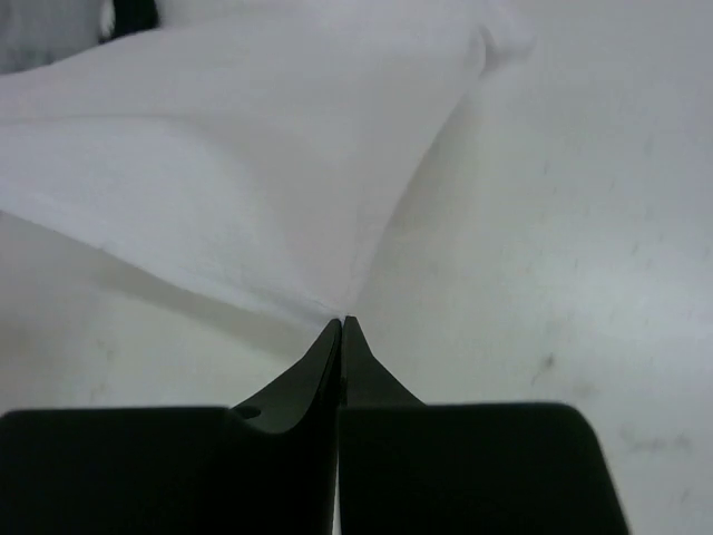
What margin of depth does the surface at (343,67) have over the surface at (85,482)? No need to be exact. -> roughly 41 centimeters
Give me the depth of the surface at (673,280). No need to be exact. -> roughly 32 centimeters
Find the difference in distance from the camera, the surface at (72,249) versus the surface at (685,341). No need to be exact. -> roughly 23 centimeters
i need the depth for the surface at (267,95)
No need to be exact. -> roughly 42 centimeters
